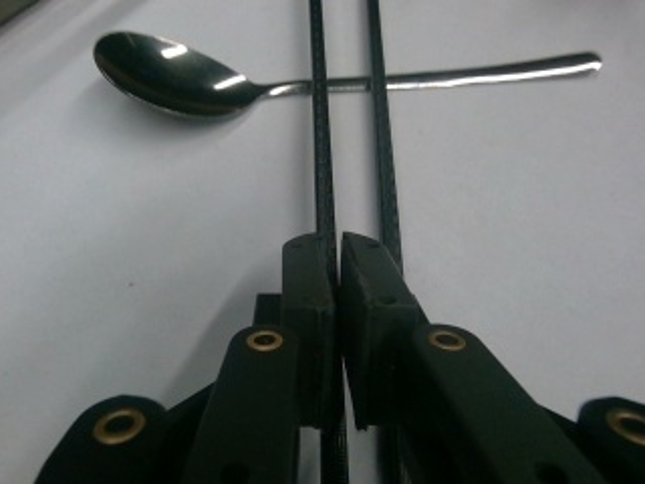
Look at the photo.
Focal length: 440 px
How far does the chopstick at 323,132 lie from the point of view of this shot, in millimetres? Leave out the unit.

148

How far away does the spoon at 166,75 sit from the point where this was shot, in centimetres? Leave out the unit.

13.1

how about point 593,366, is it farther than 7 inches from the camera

No

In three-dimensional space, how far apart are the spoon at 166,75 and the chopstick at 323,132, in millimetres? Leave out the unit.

53

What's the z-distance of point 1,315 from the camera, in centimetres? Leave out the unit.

10.7

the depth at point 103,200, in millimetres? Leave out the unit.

126

